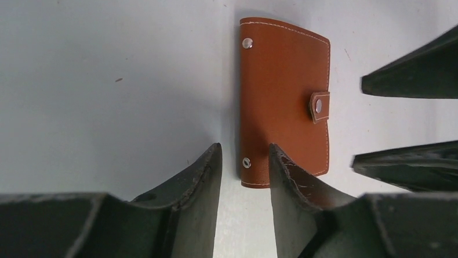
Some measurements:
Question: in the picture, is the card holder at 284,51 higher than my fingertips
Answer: Yes

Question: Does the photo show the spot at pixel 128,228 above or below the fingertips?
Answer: Below

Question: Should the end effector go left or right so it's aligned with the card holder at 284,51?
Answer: Right

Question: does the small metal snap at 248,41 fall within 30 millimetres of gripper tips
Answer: No

